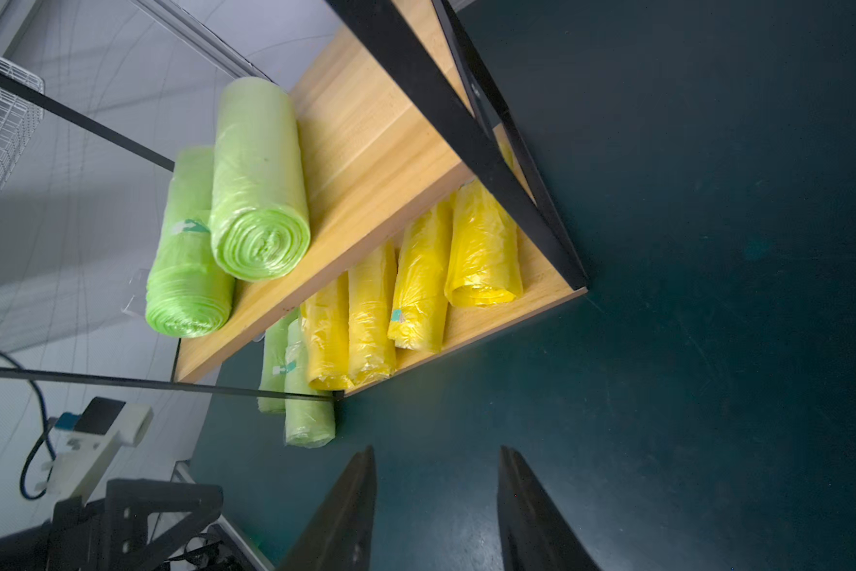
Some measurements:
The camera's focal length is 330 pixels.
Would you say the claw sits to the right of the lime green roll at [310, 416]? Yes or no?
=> yes
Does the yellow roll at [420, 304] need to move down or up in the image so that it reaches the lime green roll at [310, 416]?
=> down
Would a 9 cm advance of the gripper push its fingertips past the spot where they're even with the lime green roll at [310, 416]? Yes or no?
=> no
